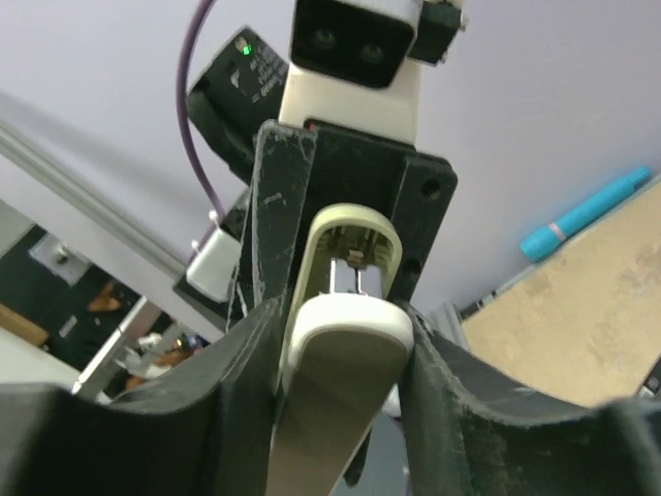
est. distance the spot at pixel (537, 266) to the pale bar at pixel (345, 335) (cm): 76.3
deeper of the spot at pixel (537, 266) and the pale bar at pixel (345, 335): spot at pixel (537, 266)
relative depth the spot at pixel (39, 342) wrt the spot at pixel (573, 336) (cm): 215.6
